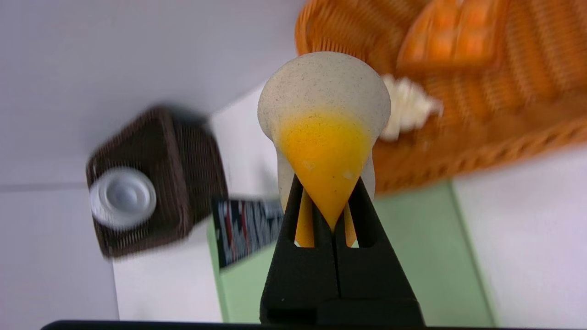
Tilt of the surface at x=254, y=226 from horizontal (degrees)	78 degrees
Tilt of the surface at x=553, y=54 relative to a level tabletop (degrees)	2 degrees
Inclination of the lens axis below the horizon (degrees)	53 degrees
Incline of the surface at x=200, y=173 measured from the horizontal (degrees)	76 degrees
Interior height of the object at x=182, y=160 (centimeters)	9.4 centimeters
